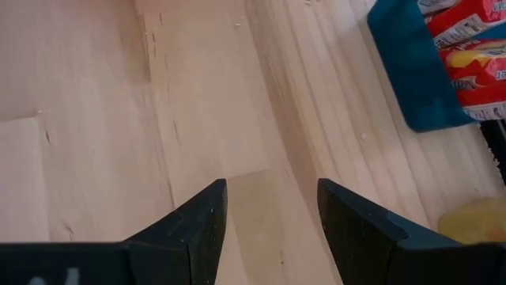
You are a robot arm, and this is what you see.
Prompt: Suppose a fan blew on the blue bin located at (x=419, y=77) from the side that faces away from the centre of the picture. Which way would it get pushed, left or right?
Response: Left.

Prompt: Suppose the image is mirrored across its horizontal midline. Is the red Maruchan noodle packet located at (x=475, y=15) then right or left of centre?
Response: Right.

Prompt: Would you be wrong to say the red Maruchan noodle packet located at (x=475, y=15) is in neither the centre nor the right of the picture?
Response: Yes.

